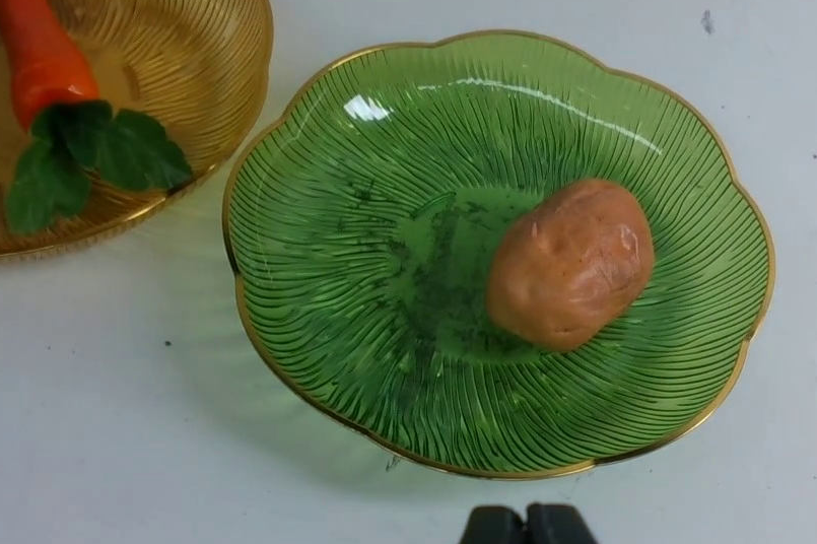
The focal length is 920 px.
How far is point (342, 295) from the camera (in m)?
0.44
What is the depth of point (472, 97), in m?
0.48
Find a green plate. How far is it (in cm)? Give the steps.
Location: (332, 217)
Edge pixels: (251, 147), (743, 364)
Apparent size = √((743 - 251)² + (364 - 147)²) = 538 px
Actual size ≈ 24.5 cm
Depth = focal length · actual size / apparent size = 920 · 24.5 / 538 = 41.9 cm
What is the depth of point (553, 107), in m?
0.49
